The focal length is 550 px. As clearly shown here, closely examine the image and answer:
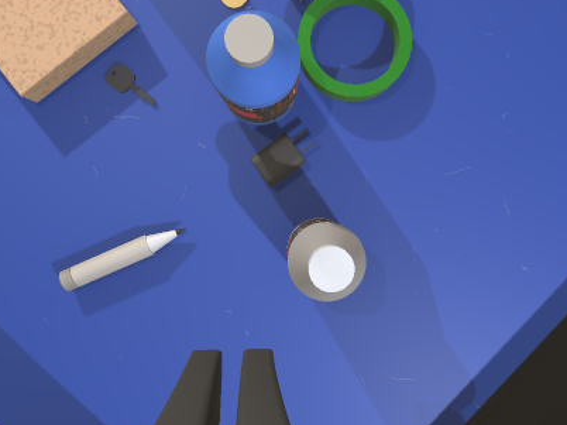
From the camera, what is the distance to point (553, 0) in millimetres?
487

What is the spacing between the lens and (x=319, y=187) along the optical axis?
1.616ft

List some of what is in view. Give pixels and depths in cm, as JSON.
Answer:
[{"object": "key", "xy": [126, 82], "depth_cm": 48.7}, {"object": "charger", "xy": [279, 158], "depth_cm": 46.4}, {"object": "marker", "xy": [114, 259], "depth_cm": 47.6}, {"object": "bottle", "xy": [254, 68], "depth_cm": 35.4}]

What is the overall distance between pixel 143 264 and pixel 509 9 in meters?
0.398

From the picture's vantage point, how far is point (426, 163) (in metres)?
0.492

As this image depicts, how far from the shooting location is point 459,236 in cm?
49.3

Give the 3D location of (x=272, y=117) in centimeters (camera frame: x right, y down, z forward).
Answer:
(-0.9, -7.9, 46.1)

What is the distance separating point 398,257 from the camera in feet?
1.621

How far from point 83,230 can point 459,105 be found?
1.154 feet

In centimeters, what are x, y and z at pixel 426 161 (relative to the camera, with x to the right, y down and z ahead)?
(12.8, -4.5, 49.2)

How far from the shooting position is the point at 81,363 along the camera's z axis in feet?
1.632

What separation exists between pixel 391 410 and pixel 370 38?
330 millimetres

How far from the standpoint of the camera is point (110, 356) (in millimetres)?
497

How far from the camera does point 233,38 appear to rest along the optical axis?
13.19 inches

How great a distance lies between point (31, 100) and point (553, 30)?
0.469m
